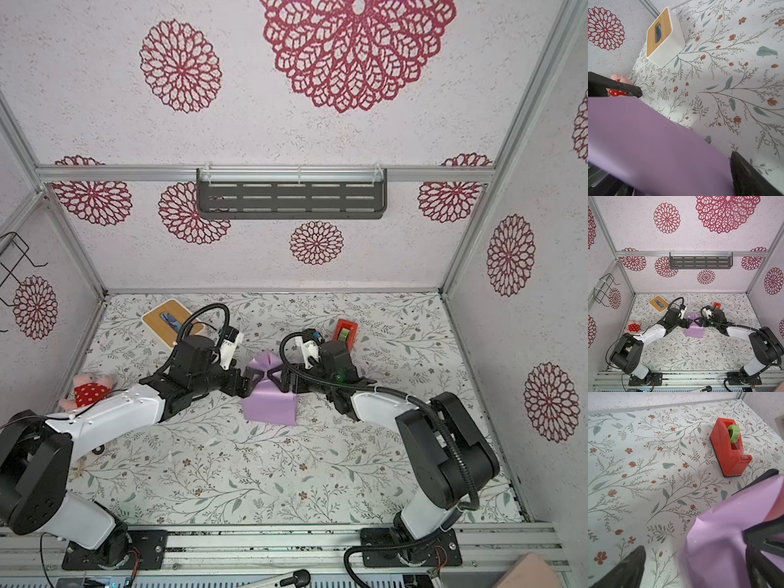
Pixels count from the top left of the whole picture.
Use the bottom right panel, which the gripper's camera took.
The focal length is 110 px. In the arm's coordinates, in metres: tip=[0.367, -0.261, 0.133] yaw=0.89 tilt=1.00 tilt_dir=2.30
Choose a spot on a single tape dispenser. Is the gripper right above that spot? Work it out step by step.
Single tape dispenser: at (731, 456)
Where the gripper would land: (683, 553)
Offset right in the picture ≈ 0.101 m
Offset up in the picture ≈ 0.196 m
Picture right, in the arm's axes = (cos(yaw), sin(yaw)) = (cos(0.89), sin(0.89)) = (0.629, 0.777)
Picture up, in the arm's axes = (-sin(yaw), cos(yaw)) = (-0.777, 0.629)
Move = offset right * picture right + offset up * picture up = 0.101 * (0.629, 0.777) + 0.196 * (-0.777, 0.629) = (-0.089, 0.202) m
Goal = tip + move = (0.367, -0.261) + (-0.089, 0.202) = (0.278, -0.059) m
Length of the move = sqrt((-0.089)^2 + 0.202^2) = 0.221 m
Lined up (within 0.02 m)? 0.221 >= 0.02, so no
